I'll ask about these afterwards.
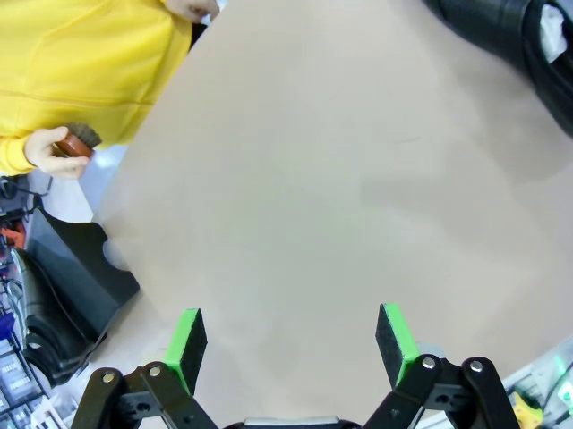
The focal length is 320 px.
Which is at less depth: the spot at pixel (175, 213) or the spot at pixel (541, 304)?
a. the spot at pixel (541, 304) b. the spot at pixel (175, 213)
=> a
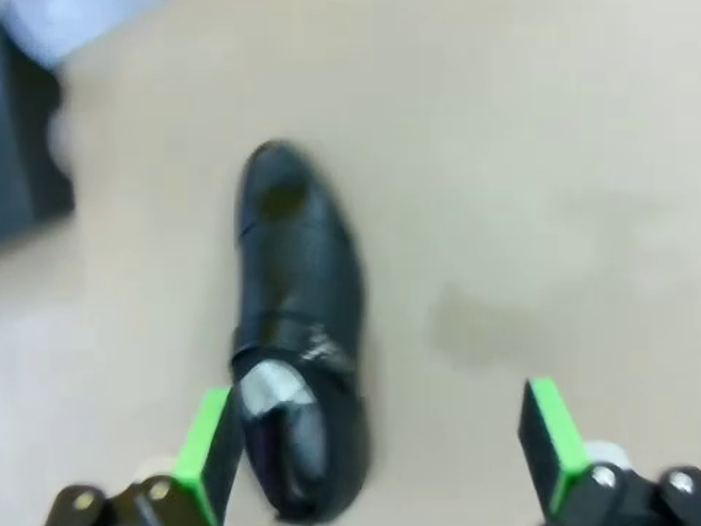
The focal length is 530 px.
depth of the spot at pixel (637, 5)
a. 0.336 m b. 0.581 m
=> a
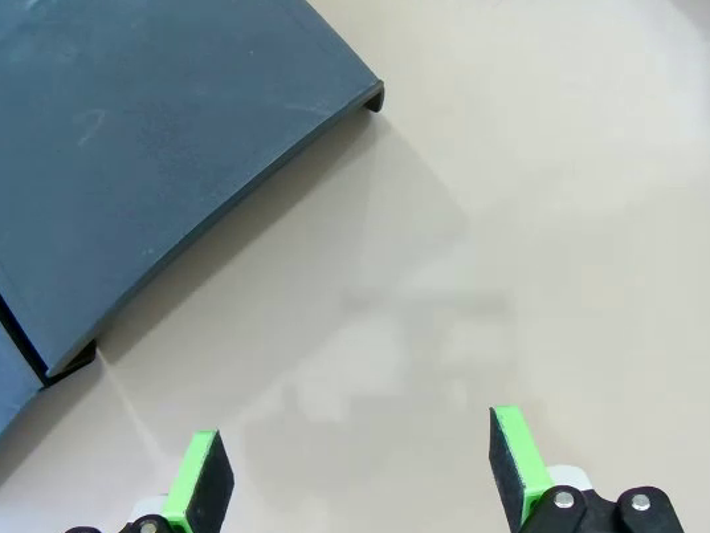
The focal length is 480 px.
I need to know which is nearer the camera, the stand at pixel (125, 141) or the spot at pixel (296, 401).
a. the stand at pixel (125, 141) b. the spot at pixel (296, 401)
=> a
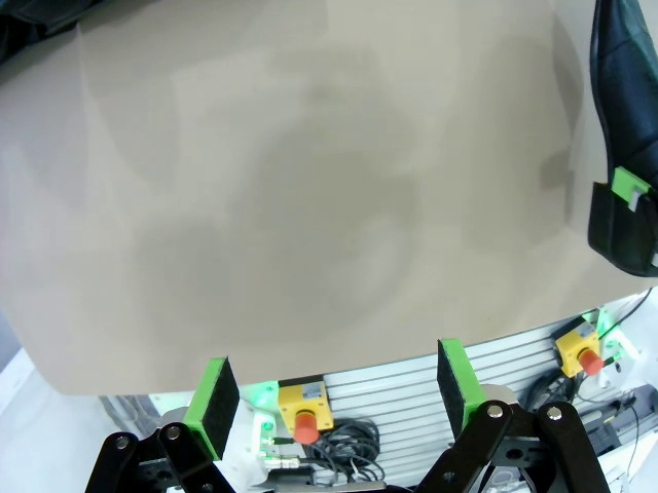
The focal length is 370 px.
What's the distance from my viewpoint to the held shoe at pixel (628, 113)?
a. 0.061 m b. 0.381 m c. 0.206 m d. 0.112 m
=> c
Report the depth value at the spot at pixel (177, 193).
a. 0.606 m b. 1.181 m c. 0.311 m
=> c
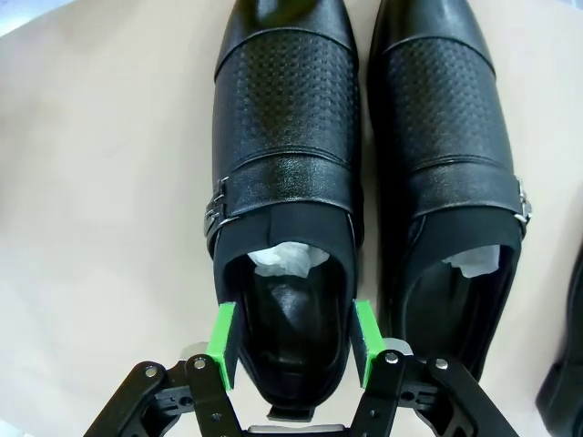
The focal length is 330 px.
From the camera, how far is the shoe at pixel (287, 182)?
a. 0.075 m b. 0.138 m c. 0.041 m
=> b
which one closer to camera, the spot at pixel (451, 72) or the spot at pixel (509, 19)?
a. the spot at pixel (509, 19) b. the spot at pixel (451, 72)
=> b
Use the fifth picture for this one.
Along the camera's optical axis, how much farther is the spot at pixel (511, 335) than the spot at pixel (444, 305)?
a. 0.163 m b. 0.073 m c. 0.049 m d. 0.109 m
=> c
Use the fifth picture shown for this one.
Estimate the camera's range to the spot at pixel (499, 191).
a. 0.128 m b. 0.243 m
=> a
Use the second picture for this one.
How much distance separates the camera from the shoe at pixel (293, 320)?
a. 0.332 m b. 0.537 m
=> a
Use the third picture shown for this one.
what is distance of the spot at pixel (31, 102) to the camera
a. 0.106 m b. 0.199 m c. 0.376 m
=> b
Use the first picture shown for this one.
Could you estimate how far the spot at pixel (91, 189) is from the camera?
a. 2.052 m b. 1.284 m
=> a
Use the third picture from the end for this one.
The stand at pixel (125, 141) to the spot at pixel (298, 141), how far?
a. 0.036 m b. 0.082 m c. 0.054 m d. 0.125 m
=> b
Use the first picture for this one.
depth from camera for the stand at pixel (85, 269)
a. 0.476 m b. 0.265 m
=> a
